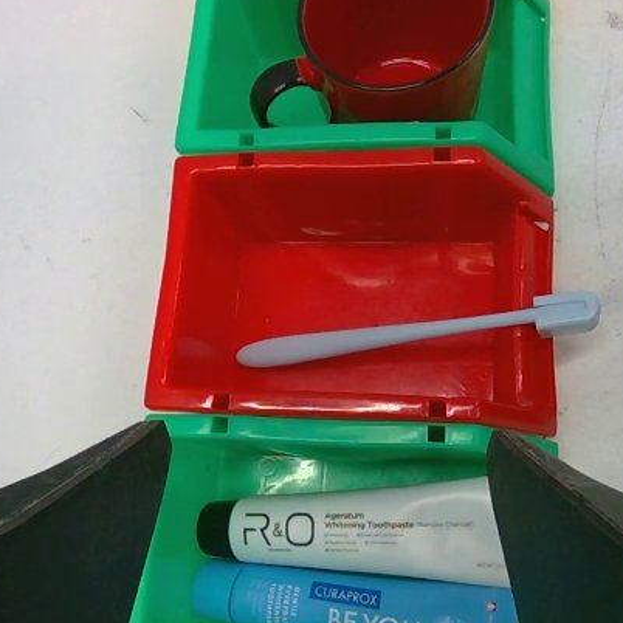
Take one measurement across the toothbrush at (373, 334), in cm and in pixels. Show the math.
Actual size ~ 18.0 cm
Opposite edges: (241, 349), (600, 310)
Size in the image = sqrt((600 - 241)**2 + (349 - 310)**2) = 361 px
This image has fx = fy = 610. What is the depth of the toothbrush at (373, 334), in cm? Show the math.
Distance from the camera = focal length * actual size / size in the image = 610 * 18.0 / 361 = 30.4 cm
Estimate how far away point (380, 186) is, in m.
0.284
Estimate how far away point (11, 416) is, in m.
0.356
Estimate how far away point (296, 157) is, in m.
0.275
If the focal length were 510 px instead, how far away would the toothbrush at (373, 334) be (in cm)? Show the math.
Distance from the camera = focal length * actual size / size in the image = 510 * 18.0 / 361 = 25.4 cm
